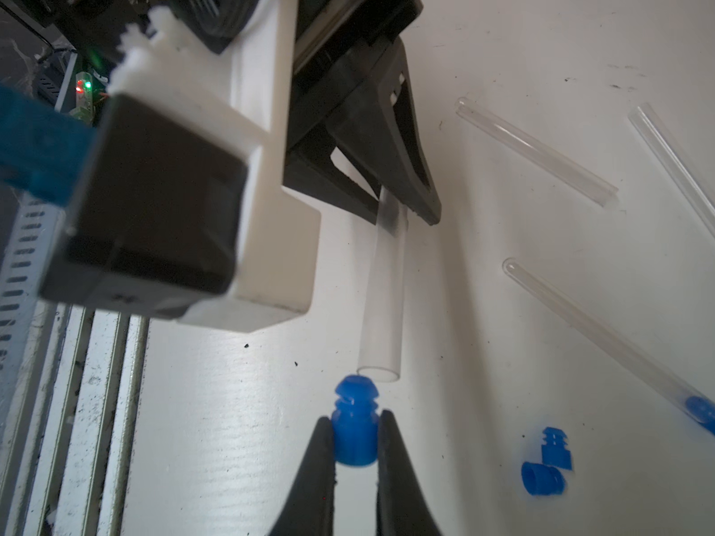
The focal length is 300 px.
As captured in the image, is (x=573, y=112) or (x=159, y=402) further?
(x=573, y=112)

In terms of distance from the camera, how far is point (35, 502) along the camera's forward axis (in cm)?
19.8

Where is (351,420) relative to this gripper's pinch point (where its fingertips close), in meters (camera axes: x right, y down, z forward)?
(0.001, -0.007, -0.007)

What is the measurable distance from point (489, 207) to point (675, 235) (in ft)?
0.479

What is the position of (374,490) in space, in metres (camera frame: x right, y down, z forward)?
(0.011, 0.137, 0.201)

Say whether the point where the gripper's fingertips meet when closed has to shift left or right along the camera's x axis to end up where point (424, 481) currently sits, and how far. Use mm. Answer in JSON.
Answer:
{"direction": "right", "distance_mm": 47}

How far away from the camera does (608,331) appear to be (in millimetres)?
229

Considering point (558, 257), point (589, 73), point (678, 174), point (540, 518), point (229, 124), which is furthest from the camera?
point (589, 73)

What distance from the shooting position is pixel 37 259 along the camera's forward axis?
0.818 feet

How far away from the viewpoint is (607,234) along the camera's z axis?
0.824 feet

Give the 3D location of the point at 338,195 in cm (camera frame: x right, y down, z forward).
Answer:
(-0.9, -3.4, 14.9)

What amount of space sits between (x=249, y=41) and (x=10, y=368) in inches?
12.16

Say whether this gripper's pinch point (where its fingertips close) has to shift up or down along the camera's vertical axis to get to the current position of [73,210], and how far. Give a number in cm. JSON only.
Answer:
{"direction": "up", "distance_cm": 5.7}

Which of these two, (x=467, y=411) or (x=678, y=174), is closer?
(x=467, y=411)

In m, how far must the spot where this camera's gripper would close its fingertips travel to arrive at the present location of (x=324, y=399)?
0.128

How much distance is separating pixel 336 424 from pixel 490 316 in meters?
0.178

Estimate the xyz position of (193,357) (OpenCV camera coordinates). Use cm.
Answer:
(-12.5, 6.3, 22.6)

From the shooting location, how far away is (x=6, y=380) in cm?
22.0

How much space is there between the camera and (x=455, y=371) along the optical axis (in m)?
0.221

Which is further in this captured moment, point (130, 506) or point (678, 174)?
point (678, 174)

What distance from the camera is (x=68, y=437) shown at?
212 mm

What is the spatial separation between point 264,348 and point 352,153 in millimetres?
162

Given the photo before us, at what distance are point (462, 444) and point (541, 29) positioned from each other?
1.259 ft

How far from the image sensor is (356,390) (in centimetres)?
9.3

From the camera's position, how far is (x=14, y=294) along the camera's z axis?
24.0cm

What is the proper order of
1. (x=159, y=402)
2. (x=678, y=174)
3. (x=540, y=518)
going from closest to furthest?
(x=540, y=518) → (x=159, y=402) → (x=678, y=174)
